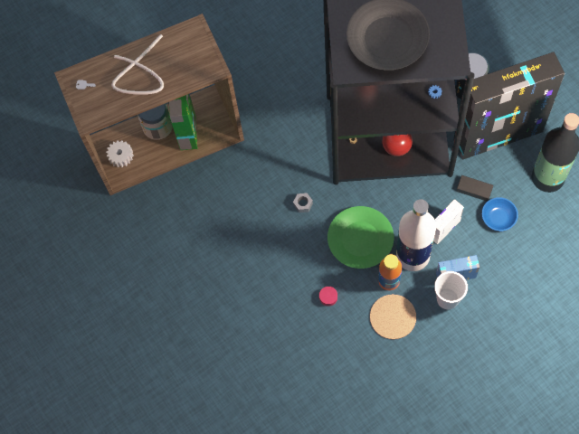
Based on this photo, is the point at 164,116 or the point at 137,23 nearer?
the point at 164,116

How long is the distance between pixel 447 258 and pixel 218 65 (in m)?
0.669

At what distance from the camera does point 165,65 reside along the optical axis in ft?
7.971

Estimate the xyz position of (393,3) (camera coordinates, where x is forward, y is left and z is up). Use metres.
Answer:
(2.259, -0.202, 0.417)

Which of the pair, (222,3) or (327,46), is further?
(222,3)

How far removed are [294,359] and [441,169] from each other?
1.813 feet

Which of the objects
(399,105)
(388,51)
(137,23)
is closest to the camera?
(388,51)

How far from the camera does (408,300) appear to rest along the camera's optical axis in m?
2.559

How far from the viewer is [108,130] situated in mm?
2736

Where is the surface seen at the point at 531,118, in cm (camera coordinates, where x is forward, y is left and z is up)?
(259.2, -54.1, 21.9)

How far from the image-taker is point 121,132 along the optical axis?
273.3cm

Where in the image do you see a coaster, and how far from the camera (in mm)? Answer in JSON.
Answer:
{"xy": [393, 316], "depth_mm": 2547}

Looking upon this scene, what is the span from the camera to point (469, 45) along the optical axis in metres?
2.782

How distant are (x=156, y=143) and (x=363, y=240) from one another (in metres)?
0.538

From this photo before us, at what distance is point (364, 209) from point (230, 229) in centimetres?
30.8

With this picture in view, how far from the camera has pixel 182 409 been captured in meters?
2.500

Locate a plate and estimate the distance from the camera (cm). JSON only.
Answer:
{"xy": [360, 237], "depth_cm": 261.7}

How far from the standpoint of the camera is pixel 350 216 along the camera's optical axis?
262.8cm

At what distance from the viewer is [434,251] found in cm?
260.1
